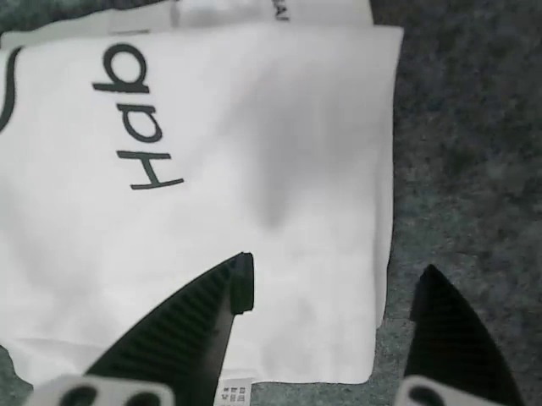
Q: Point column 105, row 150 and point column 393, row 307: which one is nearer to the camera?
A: Point column 105, row 150.
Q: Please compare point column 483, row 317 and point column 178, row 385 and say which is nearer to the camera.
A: Point column 178, row 385.
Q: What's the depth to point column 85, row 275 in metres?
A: Approx. 0.164 m.
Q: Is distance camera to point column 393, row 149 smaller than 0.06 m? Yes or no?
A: No.
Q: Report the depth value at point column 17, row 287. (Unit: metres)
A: Approx. 0.164 m.
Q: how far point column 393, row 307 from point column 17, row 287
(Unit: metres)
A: Approx. 0.163 m.
